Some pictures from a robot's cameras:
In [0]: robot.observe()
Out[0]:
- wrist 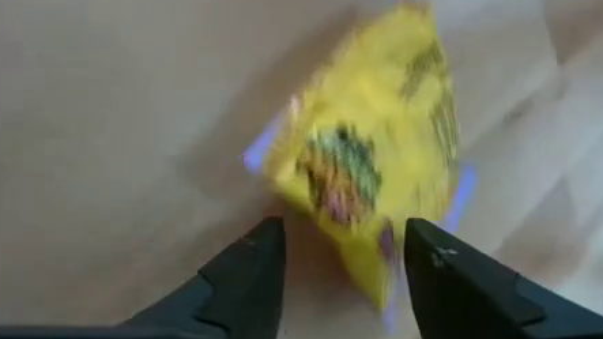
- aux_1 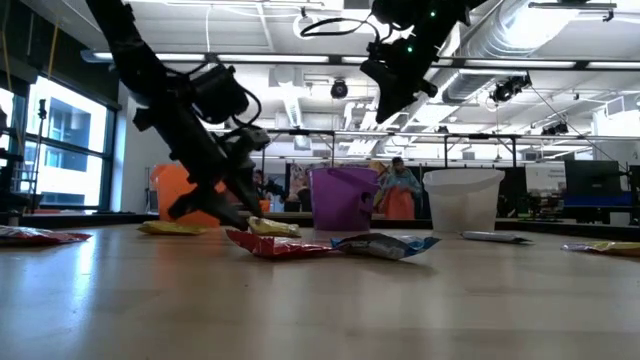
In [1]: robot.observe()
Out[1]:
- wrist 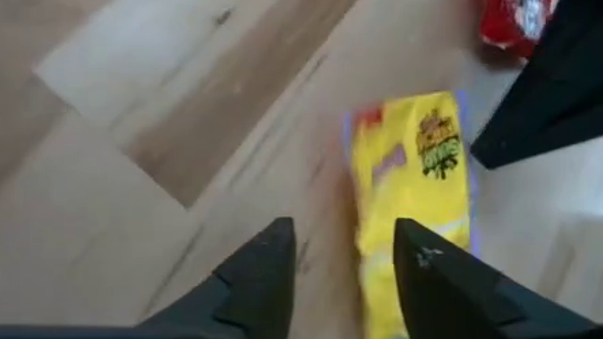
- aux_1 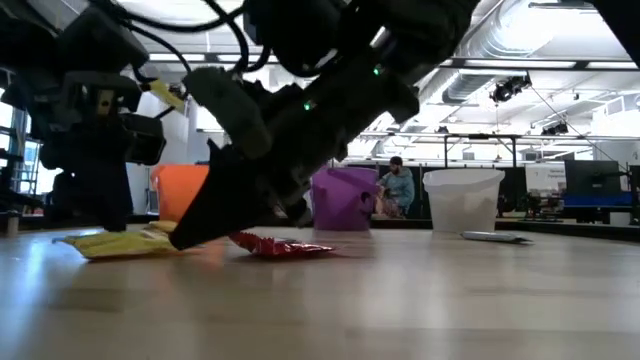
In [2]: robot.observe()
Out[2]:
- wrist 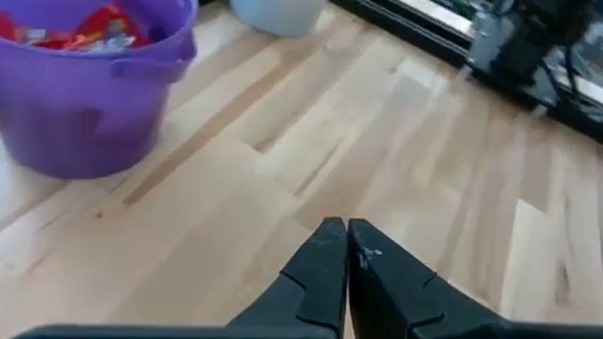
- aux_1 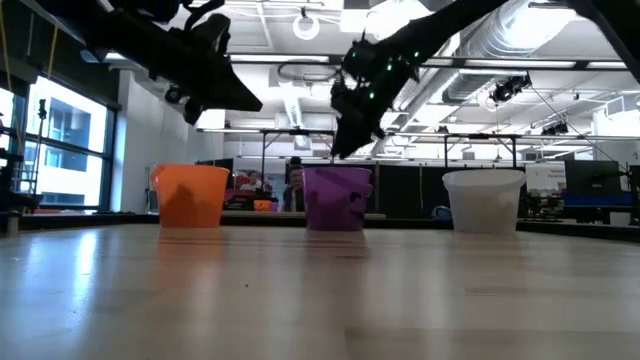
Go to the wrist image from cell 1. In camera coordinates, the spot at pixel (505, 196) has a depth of 20.3 cm.
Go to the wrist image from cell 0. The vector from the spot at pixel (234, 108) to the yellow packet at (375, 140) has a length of 3.6 cm.
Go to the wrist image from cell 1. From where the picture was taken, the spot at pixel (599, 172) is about 27.8 cm away.
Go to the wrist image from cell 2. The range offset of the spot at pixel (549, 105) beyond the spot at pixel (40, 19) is 23.6 cm.
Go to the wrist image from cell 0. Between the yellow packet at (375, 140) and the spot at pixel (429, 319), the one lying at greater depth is the yellow packet at (375, 140).
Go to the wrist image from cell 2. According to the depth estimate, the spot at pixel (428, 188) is 40.7 cm from the camera.
